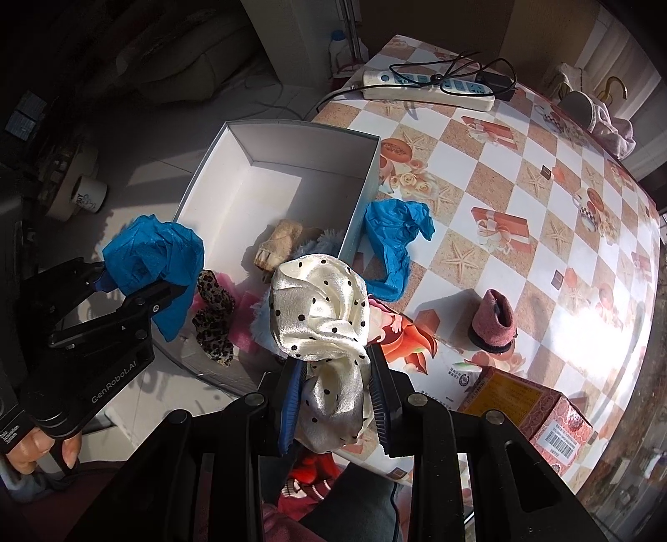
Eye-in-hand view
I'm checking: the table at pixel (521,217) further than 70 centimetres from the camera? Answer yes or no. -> no
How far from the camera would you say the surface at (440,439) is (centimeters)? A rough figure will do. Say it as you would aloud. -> six centimetres
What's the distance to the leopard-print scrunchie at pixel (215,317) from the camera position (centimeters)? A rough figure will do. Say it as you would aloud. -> twenty-six centimetres
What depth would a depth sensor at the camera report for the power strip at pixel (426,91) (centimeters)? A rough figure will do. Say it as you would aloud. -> thirty-one centimetres
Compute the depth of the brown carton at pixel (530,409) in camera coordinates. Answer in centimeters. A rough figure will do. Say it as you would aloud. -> fifteen centimetres
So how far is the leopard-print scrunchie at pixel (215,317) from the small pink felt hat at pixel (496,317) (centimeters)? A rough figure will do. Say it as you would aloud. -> twenty-nine centimetres
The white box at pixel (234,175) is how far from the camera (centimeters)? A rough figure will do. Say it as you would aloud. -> thirty-three centimetres
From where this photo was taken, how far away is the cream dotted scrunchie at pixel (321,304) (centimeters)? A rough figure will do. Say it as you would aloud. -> ten centimetres
